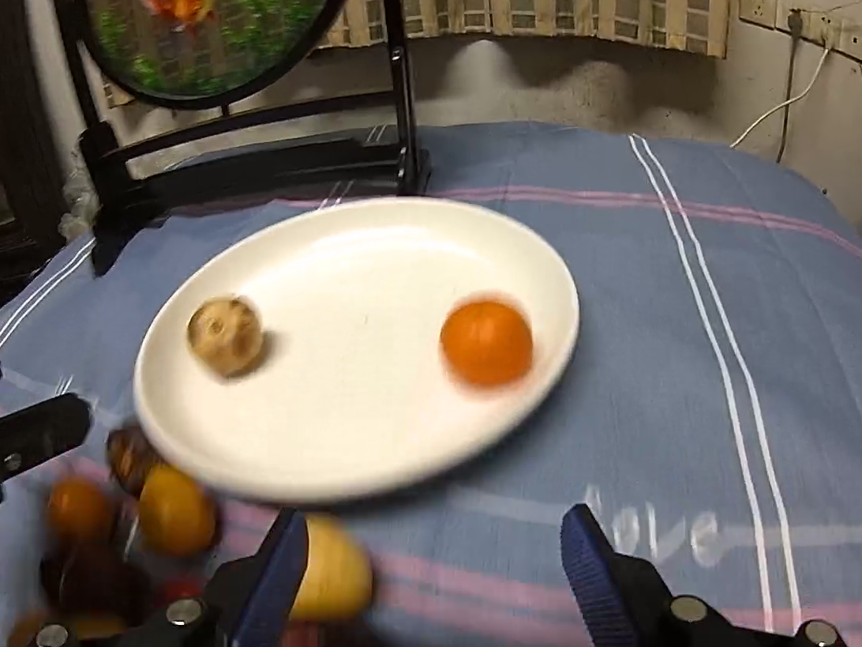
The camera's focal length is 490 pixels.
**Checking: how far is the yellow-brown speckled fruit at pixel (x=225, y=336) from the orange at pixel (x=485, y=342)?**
14.6 cm.

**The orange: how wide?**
4.5 cm.

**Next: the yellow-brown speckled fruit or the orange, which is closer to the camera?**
The orange.

